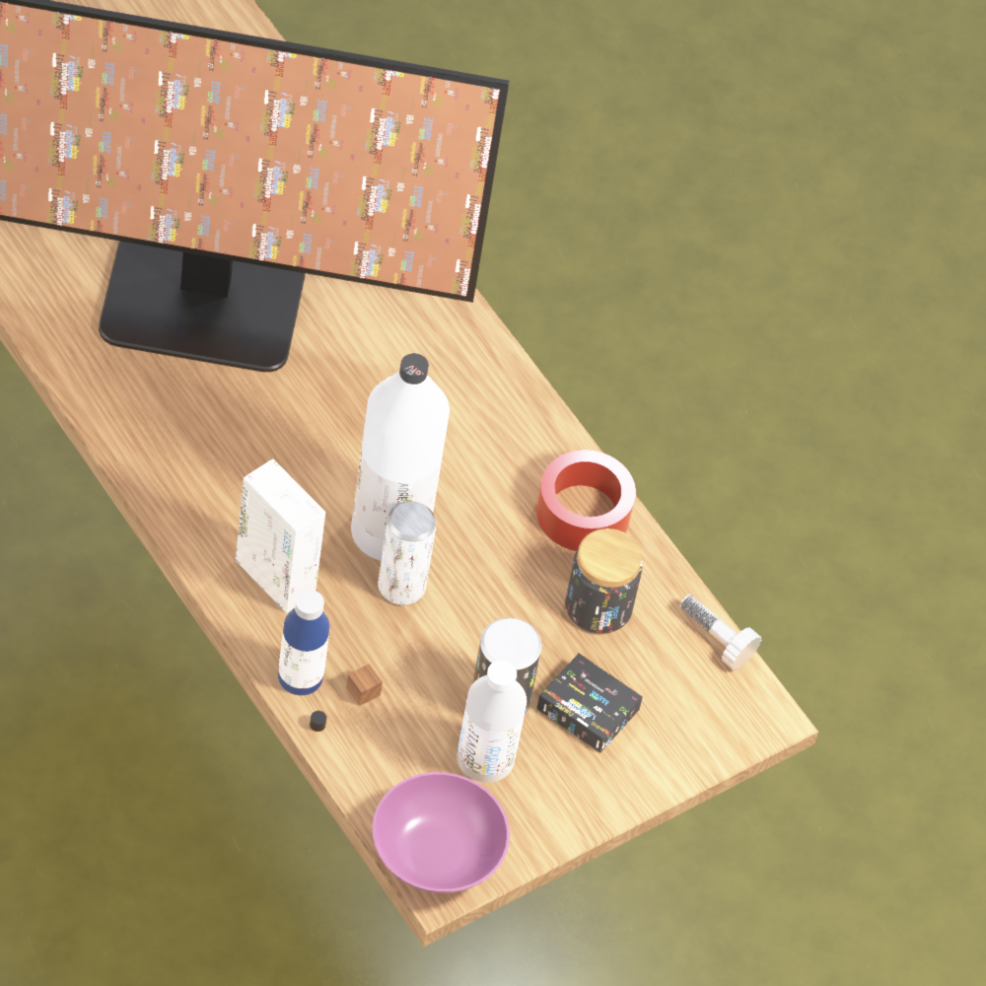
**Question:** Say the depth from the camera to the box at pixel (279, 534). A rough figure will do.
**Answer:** 4.6 metres

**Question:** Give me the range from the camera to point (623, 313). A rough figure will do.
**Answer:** 6.0 metres

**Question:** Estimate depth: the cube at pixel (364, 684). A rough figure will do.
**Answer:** 4.6 metres

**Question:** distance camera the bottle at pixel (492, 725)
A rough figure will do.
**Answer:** 4.5 metres

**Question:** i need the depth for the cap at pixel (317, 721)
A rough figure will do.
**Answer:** 4.6 metres

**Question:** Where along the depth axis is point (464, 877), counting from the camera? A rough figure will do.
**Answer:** 4.5 metres

